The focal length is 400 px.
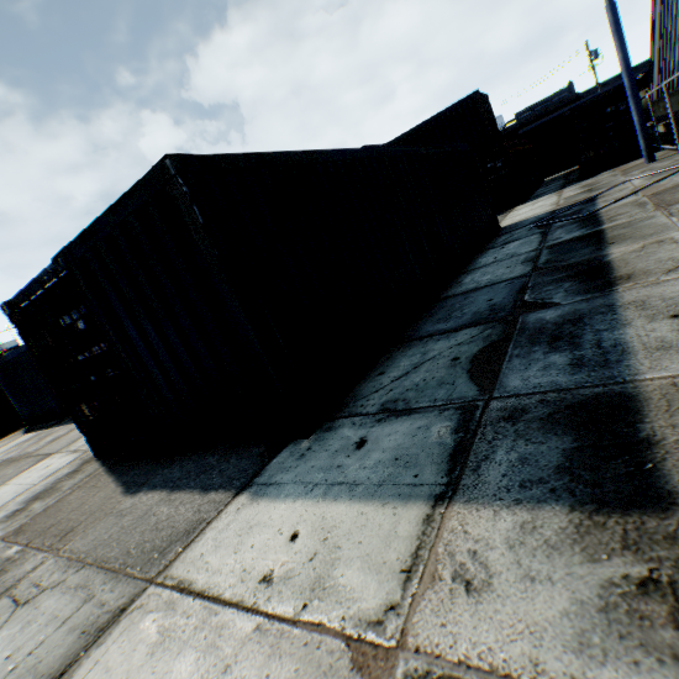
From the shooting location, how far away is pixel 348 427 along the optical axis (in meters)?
3.98

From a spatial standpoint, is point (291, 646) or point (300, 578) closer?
point (291, 646)

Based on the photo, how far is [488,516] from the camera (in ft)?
7.18

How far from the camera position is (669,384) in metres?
2.52

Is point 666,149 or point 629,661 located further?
point 666,149

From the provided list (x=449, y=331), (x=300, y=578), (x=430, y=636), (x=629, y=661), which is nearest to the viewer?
(x=629, y=661)

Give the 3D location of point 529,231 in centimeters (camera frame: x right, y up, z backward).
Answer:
(508, 290, -1032)

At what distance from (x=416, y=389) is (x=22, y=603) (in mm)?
3981

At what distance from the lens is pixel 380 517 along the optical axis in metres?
2.56

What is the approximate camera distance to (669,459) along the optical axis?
2.00 metres

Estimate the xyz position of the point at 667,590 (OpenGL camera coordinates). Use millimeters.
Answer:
(1246, -950, -1489)

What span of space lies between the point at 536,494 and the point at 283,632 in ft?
5.01

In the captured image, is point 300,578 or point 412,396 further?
point 412,396

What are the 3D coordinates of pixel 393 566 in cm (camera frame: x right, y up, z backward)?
(30, -122, -217)

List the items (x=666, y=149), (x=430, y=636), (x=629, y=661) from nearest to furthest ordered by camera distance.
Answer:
(x=629, y=661) → (x=430, y=636) → (x=666, y=149)

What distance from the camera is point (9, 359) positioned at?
51.5 feet

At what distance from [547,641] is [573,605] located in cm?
18

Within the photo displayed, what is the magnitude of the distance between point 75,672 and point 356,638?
6.15 feet

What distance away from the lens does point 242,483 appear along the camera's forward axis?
3858mm

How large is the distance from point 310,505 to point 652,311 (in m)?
3.44

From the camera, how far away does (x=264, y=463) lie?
160 inches

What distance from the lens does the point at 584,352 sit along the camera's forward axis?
3352 mm

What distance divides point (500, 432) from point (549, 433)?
0.34m
